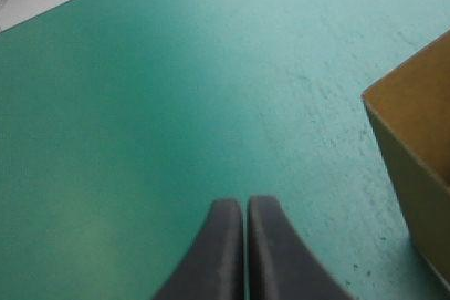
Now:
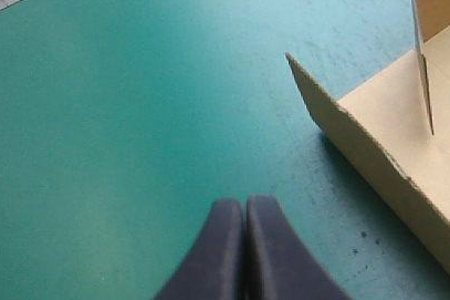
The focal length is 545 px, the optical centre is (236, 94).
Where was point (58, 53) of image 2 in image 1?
[53, 80]
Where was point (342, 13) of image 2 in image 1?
[332, 47]
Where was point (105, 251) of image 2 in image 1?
[105, 283]
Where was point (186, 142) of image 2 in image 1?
[182, 173]
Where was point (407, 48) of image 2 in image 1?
hidden
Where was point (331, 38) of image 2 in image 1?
[322, 72]
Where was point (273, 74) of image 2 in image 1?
[267, 107]
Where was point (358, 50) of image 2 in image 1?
[349, 85]
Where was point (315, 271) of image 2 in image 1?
on the gripper
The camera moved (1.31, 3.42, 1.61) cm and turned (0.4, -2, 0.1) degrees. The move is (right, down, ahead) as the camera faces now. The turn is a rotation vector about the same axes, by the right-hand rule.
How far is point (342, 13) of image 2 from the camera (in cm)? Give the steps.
Match in image 1: (332, 47)
Lens distortion: small
With the camera's turn undone = (332, 47) rotated by (-0.4, 2, -0.1) degrees = (352, 50)
Parallax in y = 50 - 13 = 37 px
Pixels from centre = 50 - 94 = -44 px
Depth = (focal length * move down - pixels from centre * move ahead) / parallax = (545 * 3.42 - (-44) * 1.61) / 37 = (1863.9 - (-70.84)) / 37 = 1934.74 / 37 = 52.3 cm
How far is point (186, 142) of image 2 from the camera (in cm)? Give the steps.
Match in image 1: (182, 173)
Lens distortion: small
With the camera's turn undone = (182, 173) rotated by (-0.4, 2, -0.1) degrees = (201, 177)
Parallax in y = 177 - 142 = 35 px
Pixels from centre = 177 - 94 = 83 px
Depth = (focal length * move down - pixels from centre * move ahead) / parallax = (545 * 3.42 - 83 * 1.61) / 35 = (1863.9 - 133.63) / 35 = 1730.27 / 35 = 49.4 cm
